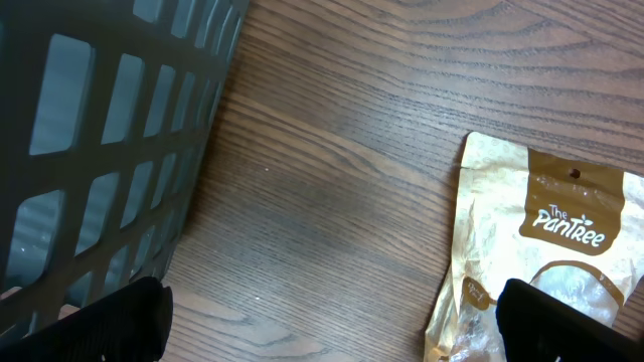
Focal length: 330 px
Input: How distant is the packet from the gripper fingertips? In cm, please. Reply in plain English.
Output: The packet is 20.7 cm away.
